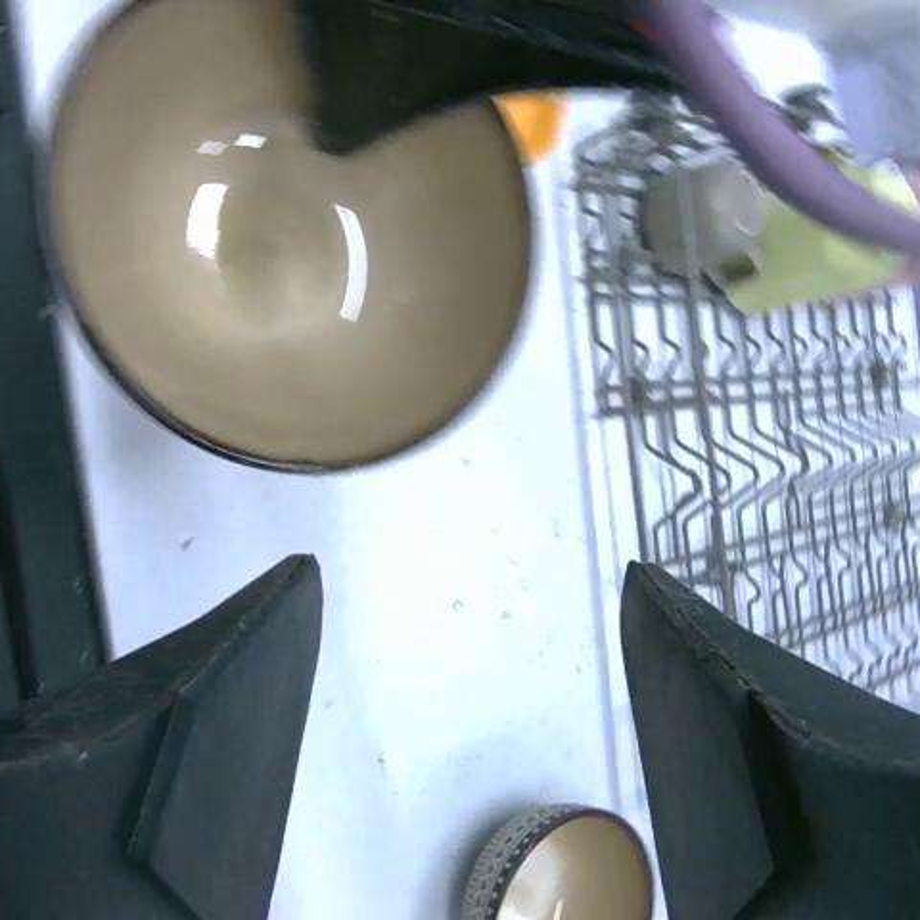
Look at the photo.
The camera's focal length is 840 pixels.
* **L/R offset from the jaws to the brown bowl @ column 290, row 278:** Left by 5.8 centimeters
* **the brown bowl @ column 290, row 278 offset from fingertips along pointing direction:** 13.1 centimeters
